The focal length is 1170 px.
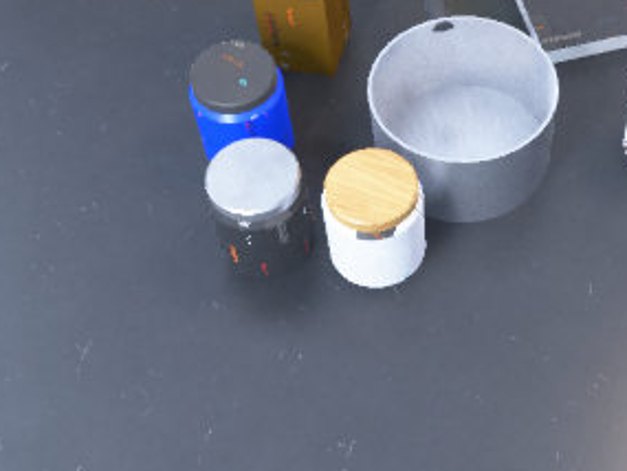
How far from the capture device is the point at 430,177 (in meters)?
1.02

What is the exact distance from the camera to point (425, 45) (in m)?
1.10

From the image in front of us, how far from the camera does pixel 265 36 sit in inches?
45.43

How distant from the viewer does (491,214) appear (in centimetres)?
105.9

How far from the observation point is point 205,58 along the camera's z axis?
3.482 ft

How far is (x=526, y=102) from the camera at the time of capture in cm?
111.8
